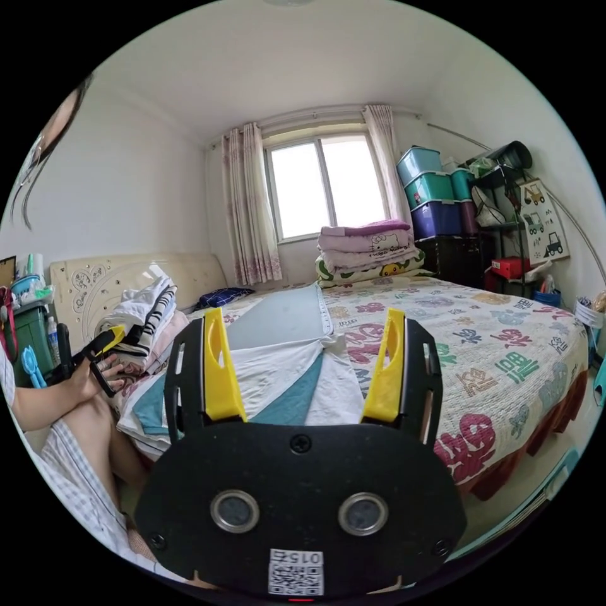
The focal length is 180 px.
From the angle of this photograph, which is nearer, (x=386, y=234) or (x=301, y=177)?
(x=386, y=234)

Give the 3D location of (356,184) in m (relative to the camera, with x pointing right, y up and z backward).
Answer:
(0.901, 2.016, -2.449)

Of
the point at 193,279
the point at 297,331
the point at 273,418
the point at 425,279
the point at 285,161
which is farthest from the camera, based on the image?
the point at 285,161

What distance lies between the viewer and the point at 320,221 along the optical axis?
265.3 cm

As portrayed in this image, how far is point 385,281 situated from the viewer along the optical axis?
5.174ft

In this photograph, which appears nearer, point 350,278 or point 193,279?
point 350,278

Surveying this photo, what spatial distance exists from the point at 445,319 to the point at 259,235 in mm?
2402

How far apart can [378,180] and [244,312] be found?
2855mm

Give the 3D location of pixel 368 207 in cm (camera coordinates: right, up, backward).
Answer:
(108.2, 161.9, -251.1)

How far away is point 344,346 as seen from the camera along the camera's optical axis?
57.5 centimetres

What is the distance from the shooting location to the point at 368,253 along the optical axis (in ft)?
5.32

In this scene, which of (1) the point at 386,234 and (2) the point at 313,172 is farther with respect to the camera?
(2) the point at 313,172

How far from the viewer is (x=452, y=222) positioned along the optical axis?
1477mm

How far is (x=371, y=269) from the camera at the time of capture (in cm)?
164.8

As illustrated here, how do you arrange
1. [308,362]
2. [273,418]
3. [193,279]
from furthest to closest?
1. [193,279]
2. [308,362]
3. [273,418]

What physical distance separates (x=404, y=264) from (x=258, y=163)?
8.233 ft

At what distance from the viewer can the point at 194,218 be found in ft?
7.39

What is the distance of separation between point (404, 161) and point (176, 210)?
3.14 m

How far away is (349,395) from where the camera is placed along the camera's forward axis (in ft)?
1.15

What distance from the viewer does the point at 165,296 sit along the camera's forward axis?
69.4cm

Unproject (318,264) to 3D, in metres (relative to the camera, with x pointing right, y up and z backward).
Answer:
(0.169, 0.432, -1.739)

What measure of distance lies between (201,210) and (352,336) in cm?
303.2

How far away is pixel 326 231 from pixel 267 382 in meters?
1.56
